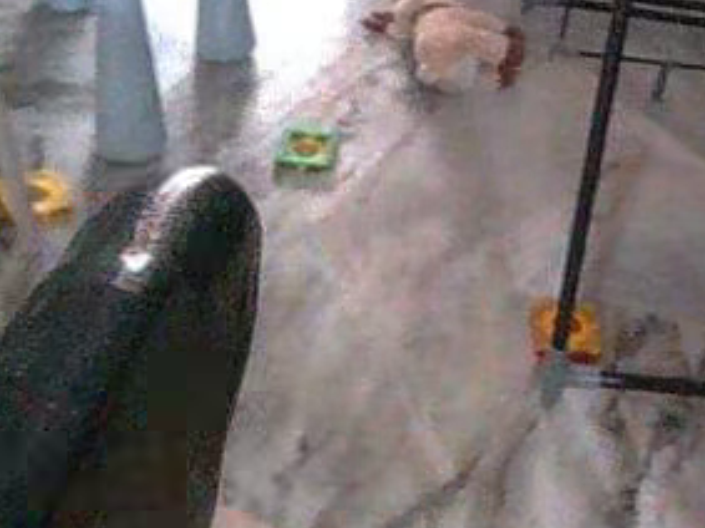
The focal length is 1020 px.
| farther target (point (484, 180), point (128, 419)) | Point (484, 180). |
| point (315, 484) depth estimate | 96 centimeters. |
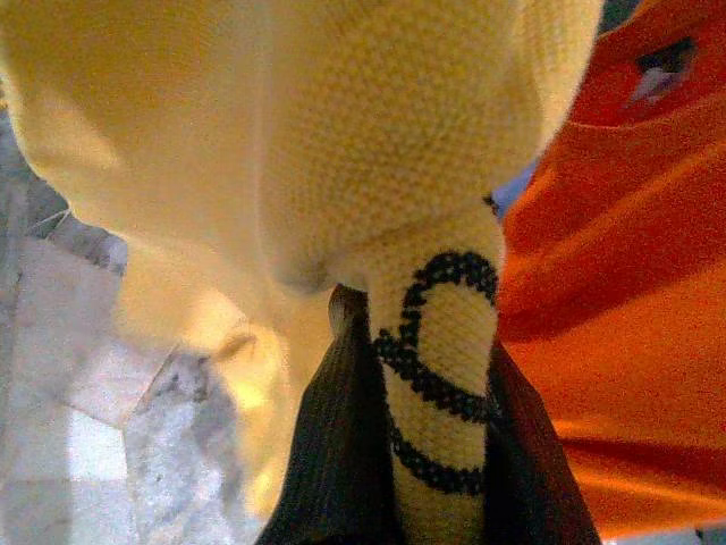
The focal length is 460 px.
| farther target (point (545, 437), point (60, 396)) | Point (60, 396). |
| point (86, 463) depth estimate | 66 centimeters. |
